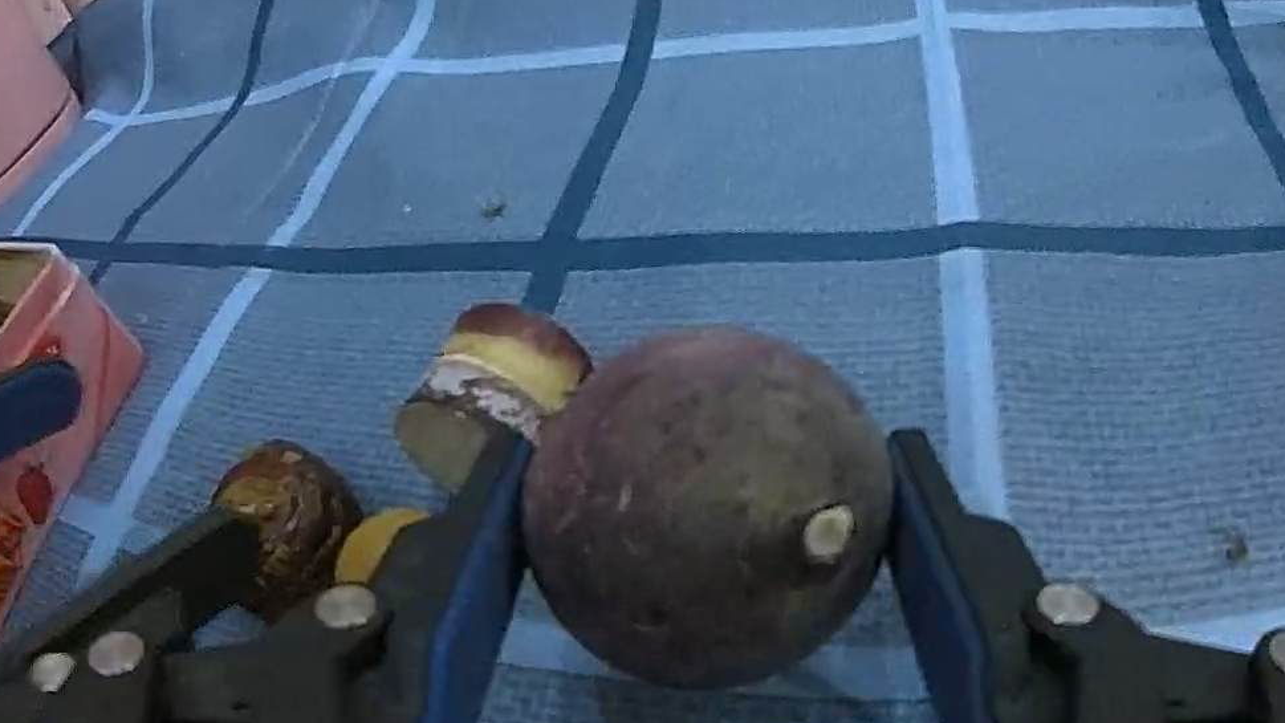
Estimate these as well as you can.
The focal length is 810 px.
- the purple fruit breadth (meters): 0.047
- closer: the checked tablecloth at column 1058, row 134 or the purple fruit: purple fruit
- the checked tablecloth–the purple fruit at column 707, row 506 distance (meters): 0.171
